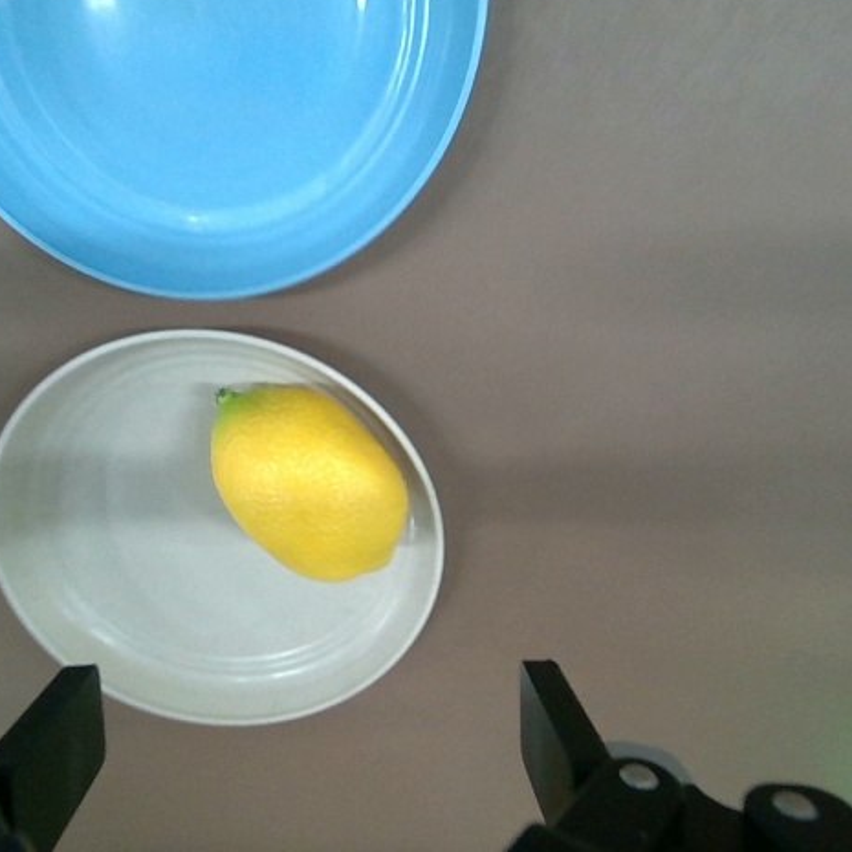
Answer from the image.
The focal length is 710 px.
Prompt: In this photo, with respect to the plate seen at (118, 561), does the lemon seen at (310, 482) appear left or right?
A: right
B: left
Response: A

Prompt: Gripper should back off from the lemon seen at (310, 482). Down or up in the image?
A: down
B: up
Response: A

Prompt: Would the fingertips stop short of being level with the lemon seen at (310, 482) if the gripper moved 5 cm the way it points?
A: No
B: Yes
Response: B

